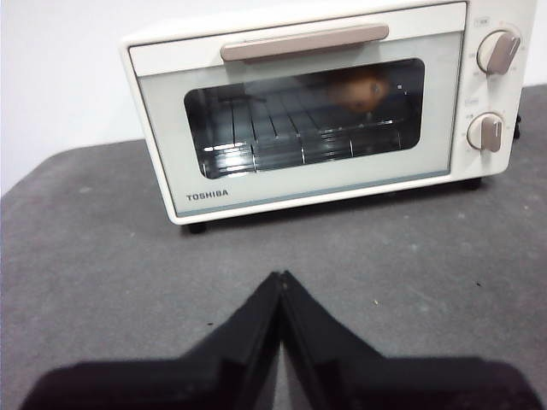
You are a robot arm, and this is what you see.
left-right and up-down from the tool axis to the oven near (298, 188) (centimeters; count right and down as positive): 2, 5
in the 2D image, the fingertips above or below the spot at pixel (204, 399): above
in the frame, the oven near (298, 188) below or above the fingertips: above
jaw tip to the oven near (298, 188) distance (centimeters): 28
